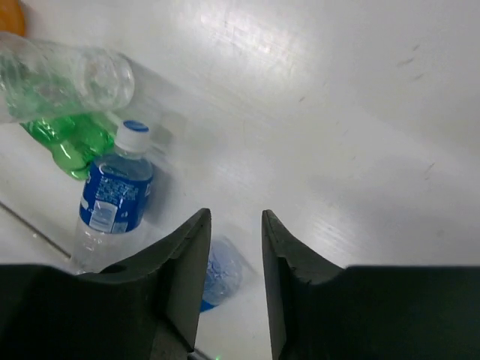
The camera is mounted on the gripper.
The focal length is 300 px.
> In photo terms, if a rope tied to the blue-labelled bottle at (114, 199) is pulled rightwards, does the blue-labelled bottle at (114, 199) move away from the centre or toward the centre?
toward the centre
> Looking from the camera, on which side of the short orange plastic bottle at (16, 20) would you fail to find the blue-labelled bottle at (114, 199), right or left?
left
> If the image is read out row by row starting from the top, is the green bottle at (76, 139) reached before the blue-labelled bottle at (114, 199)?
yes
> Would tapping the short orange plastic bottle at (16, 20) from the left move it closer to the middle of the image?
yes
